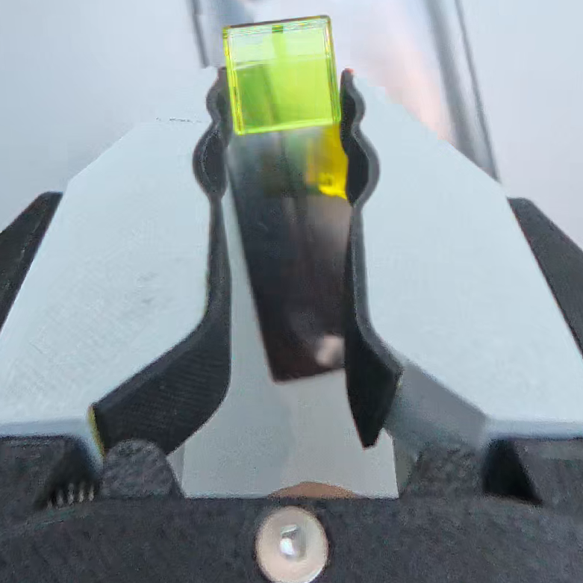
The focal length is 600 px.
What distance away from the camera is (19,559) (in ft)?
0.184

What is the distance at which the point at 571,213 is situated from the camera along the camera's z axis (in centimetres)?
26.5

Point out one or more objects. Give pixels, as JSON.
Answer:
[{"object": "clear yellow-green cube", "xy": [279, 76]}]

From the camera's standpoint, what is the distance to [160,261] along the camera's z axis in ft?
0.275

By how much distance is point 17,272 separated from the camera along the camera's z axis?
0.082 metres

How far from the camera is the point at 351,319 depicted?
0.079m

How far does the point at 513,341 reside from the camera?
0.076 meters

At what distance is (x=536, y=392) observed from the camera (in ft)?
0.235
